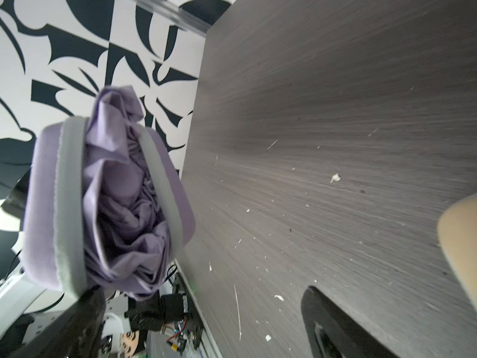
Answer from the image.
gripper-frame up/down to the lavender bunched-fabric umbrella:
4.8 cm up
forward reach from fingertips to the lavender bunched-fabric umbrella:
0.6 cm
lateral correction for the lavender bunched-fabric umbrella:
4.6 cm left
